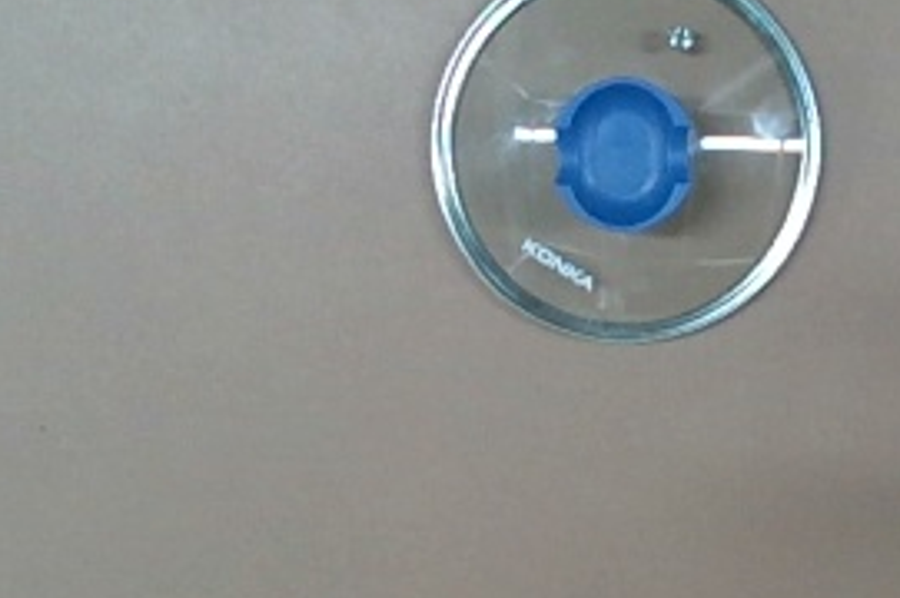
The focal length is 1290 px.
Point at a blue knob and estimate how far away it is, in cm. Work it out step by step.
Pixel: (622, 137)
Endpoints: (624, 78), (624, 230)
Size in pixels = 230 - 78 = 152 px
True size ≈ 6.1 cm
Distance = focal length × true size / size in pixels = 1290 × 6.1 / 152 = 51.8 cm
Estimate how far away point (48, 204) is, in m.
0.583
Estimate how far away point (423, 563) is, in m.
0.616
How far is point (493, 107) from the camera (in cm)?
57.4
